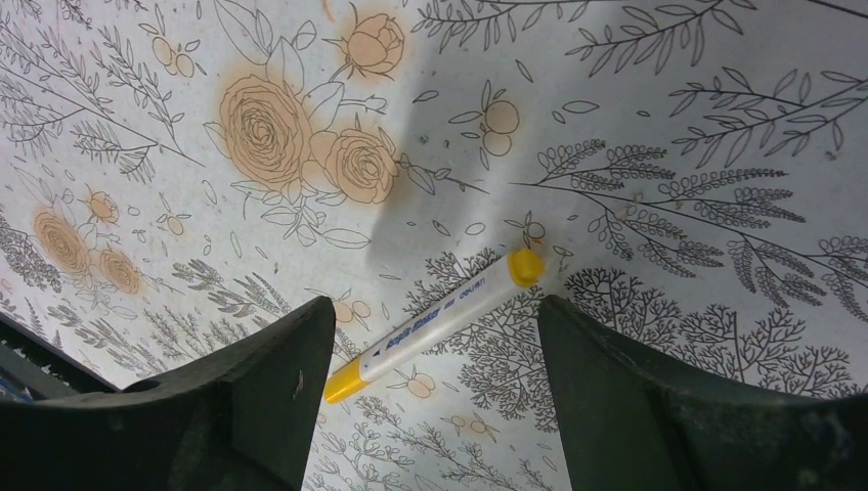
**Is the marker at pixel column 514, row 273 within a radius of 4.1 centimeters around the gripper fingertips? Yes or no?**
yes

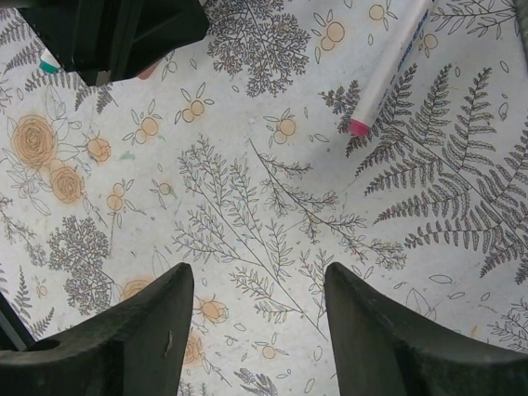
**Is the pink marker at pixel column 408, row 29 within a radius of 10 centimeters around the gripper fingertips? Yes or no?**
no

